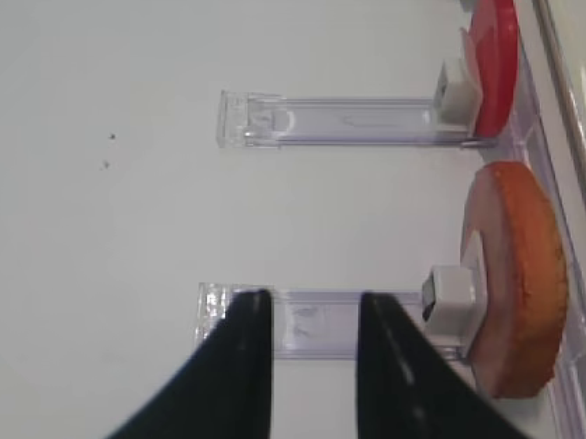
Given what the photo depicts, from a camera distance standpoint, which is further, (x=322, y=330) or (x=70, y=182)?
(x=70, y=182)

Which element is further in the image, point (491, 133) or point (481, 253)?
point (491, 133)

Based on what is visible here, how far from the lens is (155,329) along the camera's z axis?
1.161 feet

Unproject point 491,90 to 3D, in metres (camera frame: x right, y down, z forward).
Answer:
(0.104, -0.068, 0.352)

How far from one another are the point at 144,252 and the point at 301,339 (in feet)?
0.329

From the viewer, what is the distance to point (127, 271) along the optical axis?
37.2cm

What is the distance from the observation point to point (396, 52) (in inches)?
17.51

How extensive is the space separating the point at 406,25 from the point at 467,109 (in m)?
0.114

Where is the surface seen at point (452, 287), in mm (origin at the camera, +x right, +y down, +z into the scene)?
(67, 28, 291)

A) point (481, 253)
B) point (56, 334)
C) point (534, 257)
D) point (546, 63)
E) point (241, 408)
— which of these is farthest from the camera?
point (546, 63)

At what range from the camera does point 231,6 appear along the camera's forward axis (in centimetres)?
47.8

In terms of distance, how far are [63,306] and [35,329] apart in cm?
1.7

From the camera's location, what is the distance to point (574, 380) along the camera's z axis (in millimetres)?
310

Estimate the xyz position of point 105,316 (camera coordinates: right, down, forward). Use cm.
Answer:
(-9.6, 4.9, 35.9)

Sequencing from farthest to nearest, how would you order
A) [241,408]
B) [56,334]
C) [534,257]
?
[56,334] > [534,257] > [241,408]

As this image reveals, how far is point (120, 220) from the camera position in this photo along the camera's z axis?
390mm

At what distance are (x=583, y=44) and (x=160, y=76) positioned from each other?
0.275 meters

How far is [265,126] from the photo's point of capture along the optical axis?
16.44 inches

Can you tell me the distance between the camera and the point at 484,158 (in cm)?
38.7

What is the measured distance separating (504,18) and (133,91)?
23.6 cm

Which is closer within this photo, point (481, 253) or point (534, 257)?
point (534, 257)

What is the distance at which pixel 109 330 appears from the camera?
35.5 cm

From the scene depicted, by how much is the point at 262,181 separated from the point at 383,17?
0.518 ft
